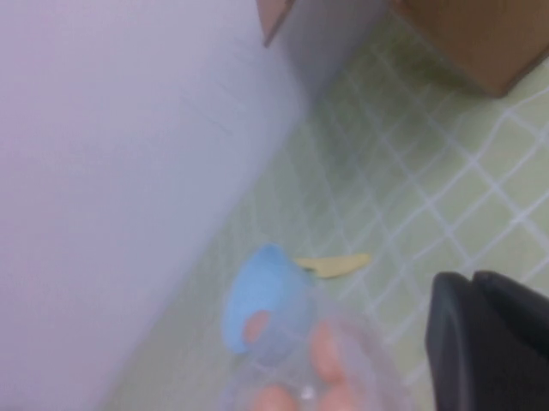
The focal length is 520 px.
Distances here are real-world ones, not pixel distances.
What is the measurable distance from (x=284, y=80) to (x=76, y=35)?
0.886 ft

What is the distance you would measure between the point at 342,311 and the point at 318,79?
430mm

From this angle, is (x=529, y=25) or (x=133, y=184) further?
(x=133, y=184)

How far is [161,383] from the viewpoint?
77.2cm

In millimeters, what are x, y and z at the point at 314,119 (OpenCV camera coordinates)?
(65, -128, 720)

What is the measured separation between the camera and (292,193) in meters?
0.672

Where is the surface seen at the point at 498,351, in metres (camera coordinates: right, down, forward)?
(0.035, 0.021, 0.079)

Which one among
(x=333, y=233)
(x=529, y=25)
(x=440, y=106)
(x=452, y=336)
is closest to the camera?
(x=452, y=336)

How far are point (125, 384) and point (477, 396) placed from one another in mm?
944

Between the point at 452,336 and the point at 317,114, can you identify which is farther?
the point at 317,114

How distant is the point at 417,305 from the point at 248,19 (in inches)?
17.45

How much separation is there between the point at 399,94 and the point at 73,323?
0.665 m

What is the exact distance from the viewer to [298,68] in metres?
0.712

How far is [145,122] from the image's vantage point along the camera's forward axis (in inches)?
28.28

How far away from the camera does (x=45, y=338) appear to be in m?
0.901

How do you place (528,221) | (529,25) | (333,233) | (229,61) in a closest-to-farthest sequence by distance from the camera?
(528,221)
(529,25)
(333,233)
(229,61)

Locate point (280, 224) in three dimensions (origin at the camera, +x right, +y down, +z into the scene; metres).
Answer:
(0.017, 0.017, 0.656)

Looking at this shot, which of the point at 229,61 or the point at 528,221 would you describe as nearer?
the point at 528,221

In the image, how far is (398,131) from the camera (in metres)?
0.512

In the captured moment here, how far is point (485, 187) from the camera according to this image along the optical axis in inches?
14.82

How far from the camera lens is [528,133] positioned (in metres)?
0.365

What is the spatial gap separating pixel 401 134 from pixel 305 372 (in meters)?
0.242

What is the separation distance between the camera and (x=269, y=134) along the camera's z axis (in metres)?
0.762
